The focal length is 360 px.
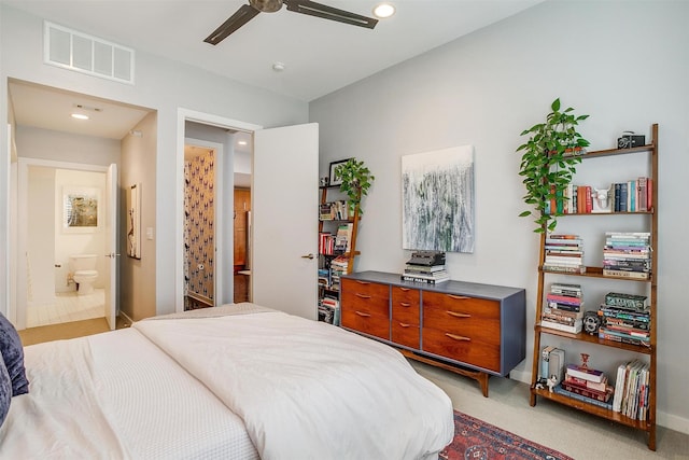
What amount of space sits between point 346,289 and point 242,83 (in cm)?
239

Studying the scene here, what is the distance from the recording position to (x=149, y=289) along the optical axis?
11.4 feet

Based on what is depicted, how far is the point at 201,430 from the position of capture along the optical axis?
1039 millimetres

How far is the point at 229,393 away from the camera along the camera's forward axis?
3.90ft

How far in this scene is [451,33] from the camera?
2.90m

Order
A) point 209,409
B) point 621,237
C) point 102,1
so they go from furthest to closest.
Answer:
point 102,1, point 621,237, point 209,409

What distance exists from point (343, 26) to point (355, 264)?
87.7 inches

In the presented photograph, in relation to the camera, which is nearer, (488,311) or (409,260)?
(488,311)

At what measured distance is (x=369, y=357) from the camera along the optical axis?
1.55 m

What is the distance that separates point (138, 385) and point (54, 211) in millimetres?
6147

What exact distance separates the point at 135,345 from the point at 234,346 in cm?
56

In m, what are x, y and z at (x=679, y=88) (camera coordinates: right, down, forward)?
(1.89, -0.80, 2.03)

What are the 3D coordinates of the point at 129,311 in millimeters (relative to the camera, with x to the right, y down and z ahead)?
(-2713, 1033, 4543)

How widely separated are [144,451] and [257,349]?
67 centimetres

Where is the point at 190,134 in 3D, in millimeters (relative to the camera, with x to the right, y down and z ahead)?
(-1898, -1177, 4418)

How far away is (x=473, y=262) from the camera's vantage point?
292 centimetres

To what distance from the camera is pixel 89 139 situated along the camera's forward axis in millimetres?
4801

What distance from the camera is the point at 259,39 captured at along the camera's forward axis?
9.67ft

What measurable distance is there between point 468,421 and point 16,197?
5377 millimetres

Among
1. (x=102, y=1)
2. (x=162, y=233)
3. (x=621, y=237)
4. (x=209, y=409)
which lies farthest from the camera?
(x=162, y=233)

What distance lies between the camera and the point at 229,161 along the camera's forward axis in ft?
15.3

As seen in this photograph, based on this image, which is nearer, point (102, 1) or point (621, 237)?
point (621, 237)

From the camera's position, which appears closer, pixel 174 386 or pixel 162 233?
pixel 174 386
